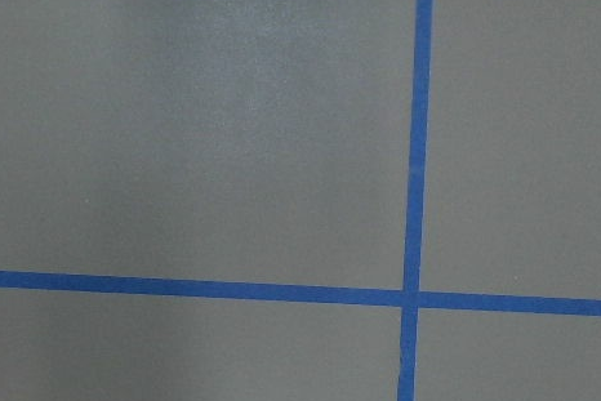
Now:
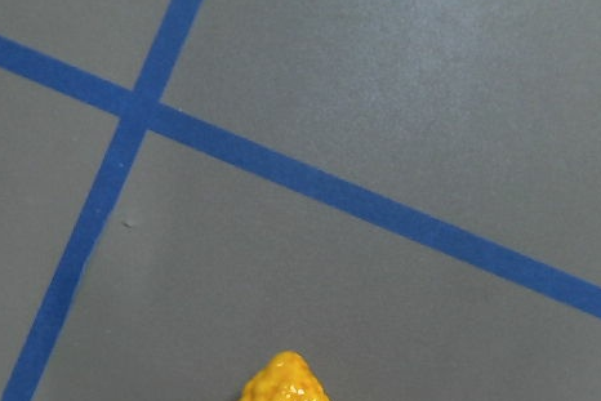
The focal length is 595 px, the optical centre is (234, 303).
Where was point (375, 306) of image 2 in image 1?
out of view
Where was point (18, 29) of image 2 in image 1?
out of view
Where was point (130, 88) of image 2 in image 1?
out of view
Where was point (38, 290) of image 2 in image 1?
out of view
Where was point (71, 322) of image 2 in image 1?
out of view
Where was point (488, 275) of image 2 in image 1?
out of view
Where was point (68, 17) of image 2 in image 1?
out of view
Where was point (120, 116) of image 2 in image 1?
out of view
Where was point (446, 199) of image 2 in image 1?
out of view
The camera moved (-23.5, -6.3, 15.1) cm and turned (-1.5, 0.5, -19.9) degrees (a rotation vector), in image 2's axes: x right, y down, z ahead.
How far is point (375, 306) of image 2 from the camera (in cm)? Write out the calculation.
Match in image 1: out of view, so can't triangulate
Depth ≈ 20.4 cm
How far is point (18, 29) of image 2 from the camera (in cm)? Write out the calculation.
Match in image 1: out of view, so can't triangulate
Depth ≈ 20.3 cm
